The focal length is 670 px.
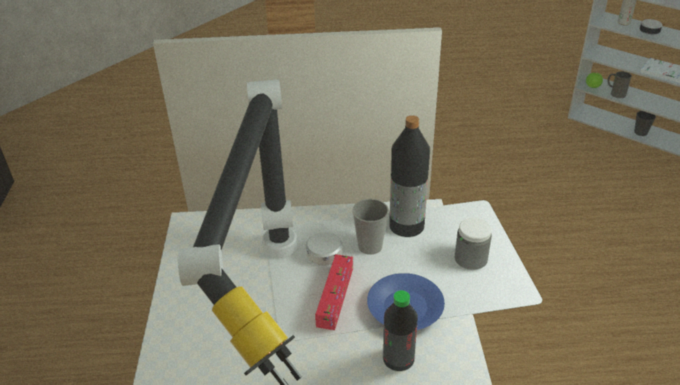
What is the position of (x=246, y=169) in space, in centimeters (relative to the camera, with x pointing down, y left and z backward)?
(-4.3, 17.7, -127.6)

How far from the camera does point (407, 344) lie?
4.219 feet

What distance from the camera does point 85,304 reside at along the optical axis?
7.733ft

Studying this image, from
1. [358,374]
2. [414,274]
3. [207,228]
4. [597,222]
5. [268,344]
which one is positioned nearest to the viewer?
[268,344]

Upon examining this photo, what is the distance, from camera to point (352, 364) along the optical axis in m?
1.349

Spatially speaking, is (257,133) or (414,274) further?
(414,274)

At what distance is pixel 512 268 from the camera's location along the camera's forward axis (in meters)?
1.549

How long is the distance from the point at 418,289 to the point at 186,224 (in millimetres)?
615

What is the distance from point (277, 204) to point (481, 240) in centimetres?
46.3

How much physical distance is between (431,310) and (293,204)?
69.2cm

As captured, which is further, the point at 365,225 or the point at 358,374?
the point at 365,225

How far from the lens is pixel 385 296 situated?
1481 mm

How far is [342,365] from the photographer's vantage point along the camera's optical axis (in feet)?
4.423

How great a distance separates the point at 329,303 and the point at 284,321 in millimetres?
106

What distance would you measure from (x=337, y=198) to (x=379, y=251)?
435 millimetres

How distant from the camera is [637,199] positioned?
274.2 cm

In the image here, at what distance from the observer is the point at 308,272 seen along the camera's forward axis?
5.096 ft

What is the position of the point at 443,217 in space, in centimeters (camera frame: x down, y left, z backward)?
(6.4, -26.1, -169.4)

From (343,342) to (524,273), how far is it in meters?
0.454

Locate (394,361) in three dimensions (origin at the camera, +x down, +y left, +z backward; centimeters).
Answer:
(33.0, -10.6, -131.7)

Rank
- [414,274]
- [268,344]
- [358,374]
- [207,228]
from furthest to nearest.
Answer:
[414,274]
[358,374]
[207,228]
[268,344]

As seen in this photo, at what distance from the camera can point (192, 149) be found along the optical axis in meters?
1.871
